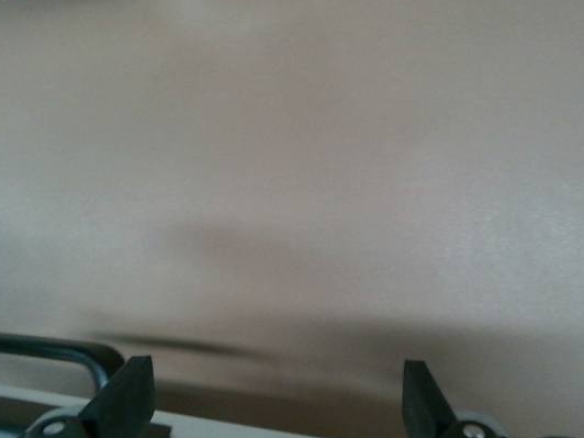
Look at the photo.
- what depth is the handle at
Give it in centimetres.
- approximately 27.2 centimeters
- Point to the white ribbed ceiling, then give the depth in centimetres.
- I can't find the white ribbed ceiling in this picture.
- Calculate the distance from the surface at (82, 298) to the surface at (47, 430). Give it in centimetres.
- approximately 30.4 centimeters
